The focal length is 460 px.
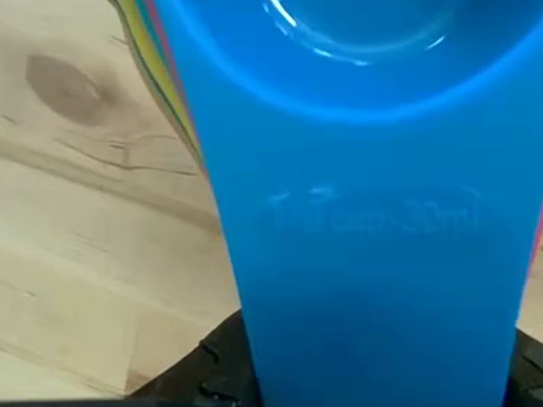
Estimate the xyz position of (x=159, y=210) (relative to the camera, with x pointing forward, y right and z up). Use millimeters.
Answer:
(160, -37, -3)

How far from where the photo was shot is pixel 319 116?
5.1 centimetres

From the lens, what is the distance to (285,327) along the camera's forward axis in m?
0.062

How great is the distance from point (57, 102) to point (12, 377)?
125mm

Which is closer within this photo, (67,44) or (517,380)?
(517,380)

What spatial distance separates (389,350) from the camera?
6.1cm

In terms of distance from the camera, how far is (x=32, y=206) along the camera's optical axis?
0.564 feet

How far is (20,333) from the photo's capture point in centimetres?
19.4

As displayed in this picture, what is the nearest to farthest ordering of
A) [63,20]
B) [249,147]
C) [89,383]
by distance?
[249,147], [63,20], [89,383]

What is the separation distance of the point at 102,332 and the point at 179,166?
0.255 feet

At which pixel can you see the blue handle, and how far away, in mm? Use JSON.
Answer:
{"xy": [380, 322], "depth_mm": 60}

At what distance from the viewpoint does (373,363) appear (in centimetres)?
6.3

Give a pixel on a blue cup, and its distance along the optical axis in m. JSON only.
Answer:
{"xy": [360, 23], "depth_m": 0.056}

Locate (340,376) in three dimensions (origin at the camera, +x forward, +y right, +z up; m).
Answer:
(0.065, 0.010, -0.025)

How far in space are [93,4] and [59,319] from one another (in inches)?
4.58

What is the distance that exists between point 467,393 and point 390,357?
1.3cm

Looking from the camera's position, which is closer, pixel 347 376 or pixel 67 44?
pixel 347 376

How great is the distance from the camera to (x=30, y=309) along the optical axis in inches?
7.42

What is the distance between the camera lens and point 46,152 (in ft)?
0.536
